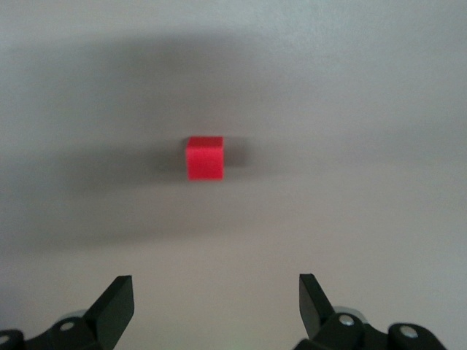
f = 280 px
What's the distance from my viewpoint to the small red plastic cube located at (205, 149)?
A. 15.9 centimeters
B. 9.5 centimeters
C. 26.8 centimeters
C. 26.8 centimeters
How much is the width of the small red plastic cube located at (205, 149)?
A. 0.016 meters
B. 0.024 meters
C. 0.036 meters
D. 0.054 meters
C. 0.036 meters
